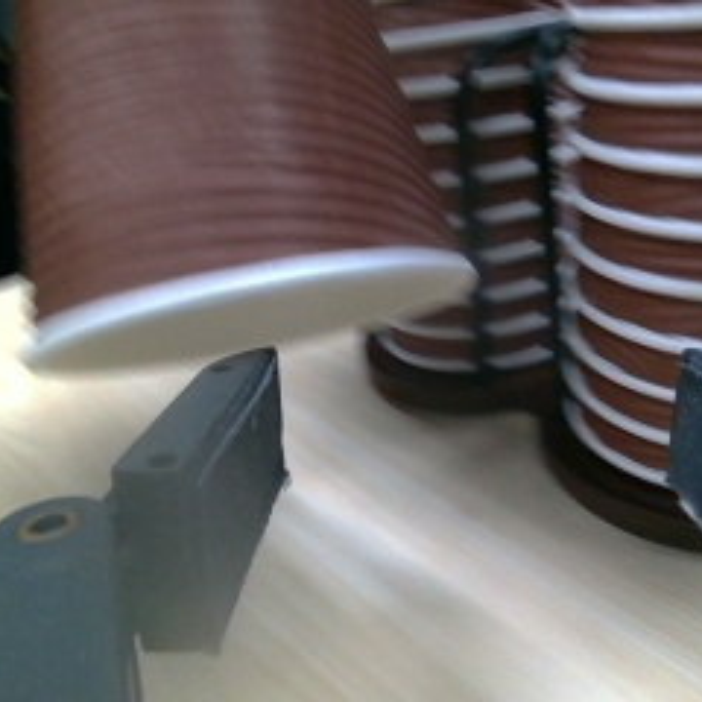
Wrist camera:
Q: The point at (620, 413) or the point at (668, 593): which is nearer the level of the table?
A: It's the point at (668, 593).
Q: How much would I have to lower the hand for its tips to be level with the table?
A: I'd estimate 79 millimeters.
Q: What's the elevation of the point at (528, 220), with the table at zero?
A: It's 70 millimeters up.
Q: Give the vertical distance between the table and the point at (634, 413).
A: It's 35 millimeters up.
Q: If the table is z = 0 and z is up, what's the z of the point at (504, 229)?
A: Its height is 68 millimeters.
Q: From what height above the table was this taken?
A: It's 140 millimeters up.
